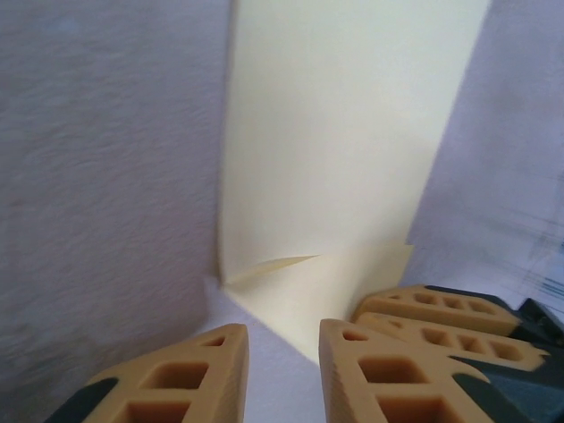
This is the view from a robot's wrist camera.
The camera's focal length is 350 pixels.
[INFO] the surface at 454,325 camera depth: 5.8 inches
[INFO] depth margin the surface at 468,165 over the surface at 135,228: 4.4 inches
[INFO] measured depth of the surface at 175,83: 2.7 inches
